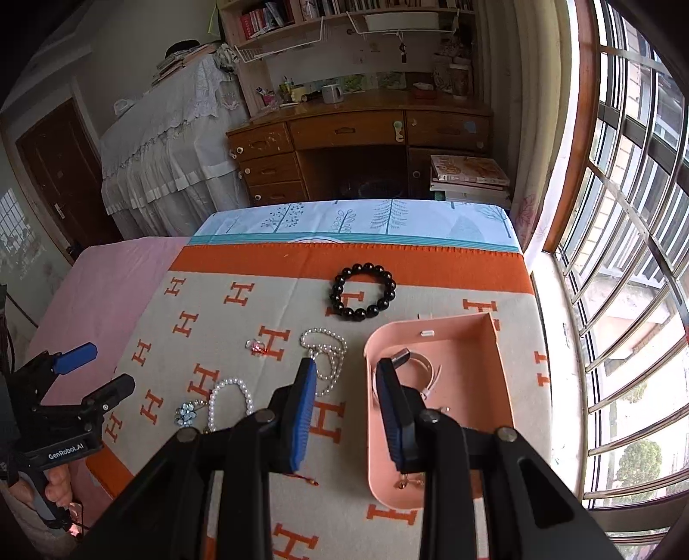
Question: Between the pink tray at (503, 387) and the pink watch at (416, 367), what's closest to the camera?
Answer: pink tray

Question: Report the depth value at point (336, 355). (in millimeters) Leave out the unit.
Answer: 297

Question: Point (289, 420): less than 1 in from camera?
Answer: No

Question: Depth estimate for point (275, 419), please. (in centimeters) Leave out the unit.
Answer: 7.7

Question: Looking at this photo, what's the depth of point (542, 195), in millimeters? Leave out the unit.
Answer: 477

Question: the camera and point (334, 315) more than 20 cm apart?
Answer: Yes

